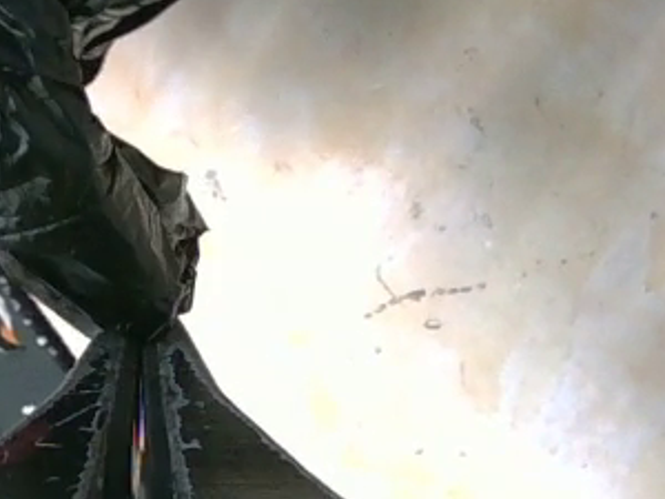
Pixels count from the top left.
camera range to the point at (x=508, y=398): 0.218 metres
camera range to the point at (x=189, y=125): 0.270 metres
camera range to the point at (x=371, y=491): 0.239 metres
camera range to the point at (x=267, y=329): 0.256 metres
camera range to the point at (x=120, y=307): 0.129 metres
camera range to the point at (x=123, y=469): 0.084 metres
